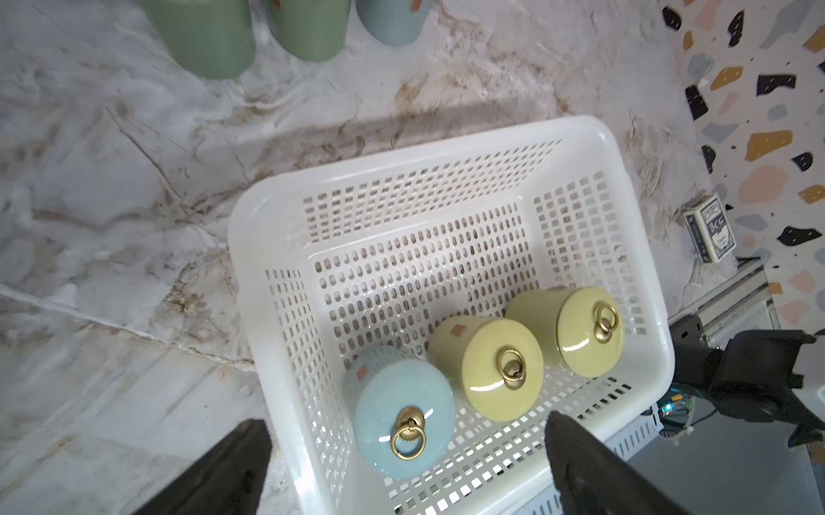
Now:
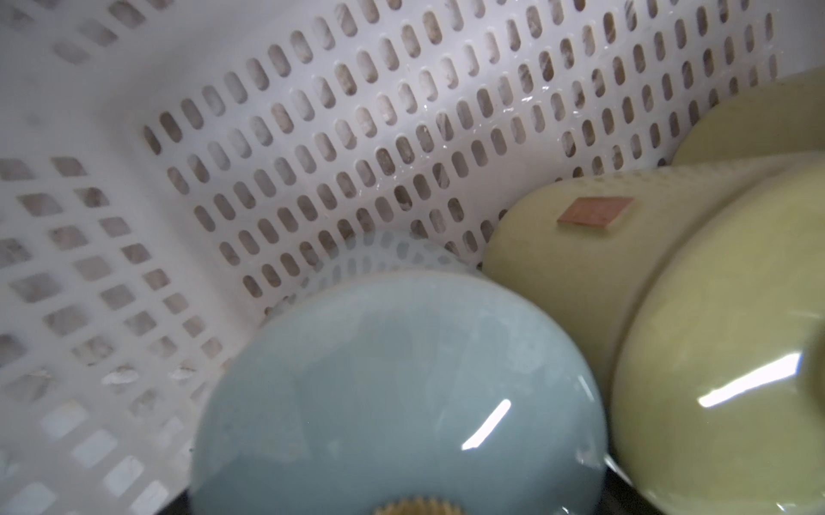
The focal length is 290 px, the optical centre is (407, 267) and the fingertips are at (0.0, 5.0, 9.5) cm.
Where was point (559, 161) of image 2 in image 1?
[466, 302]
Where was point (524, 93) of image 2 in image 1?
[453, 276]
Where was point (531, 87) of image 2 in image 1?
[456, 274]
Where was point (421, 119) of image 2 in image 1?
[417, 277]
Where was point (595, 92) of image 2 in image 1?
[478, 280]
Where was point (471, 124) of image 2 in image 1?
[434, 282]
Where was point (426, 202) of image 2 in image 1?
[415, 308]
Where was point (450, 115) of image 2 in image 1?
[427, 278]
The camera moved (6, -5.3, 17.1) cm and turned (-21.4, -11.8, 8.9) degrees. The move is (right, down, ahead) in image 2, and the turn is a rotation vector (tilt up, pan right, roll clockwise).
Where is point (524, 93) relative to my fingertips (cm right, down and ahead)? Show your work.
Same point in image 1: (453, 276)
Lens distortion: small, but non-square pixels can throw off triangulation
Depth by eye ≈ 12.0 cm
Right of the camera ≈ 4.8 cm
Down from the camera ≈ -6.8 cm
Offset = (right, down, depth) - fingertips = (4.8, -6.8, 12.0) - (0.0, 5.0, 9.5) = (4.8, -11.8, 2.5) cm
Between the fingers? no
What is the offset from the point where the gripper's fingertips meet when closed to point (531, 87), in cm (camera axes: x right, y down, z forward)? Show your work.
Same point in image 1: (456, 274)
Lens distortion: small, but non-square pixels can throw off triangulation
Depth by eye ≈ 12.0 cm
Right of the camera ≈ 5.1 cm
Down from the camera ≈ -7.0 cm
Offset = (right, down, depth) - fingertips = (5.1, -7.0, 12.0) - (0.0, 5.0, 9.5) = (5.1, -12.0, 2.5) cm
Between the fingers? no
